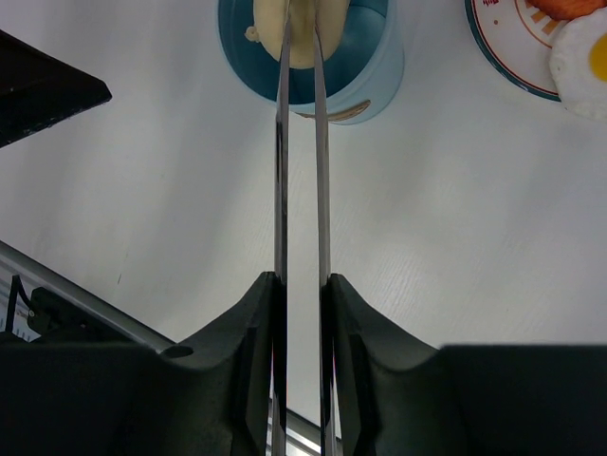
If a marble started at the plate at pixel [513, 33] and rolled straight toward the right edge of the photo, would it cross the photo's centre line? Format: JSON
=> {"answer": "no"}
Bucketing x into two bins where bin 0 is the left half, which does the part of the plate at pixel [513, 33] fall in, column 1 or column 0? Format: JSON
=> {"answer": "column 1"}
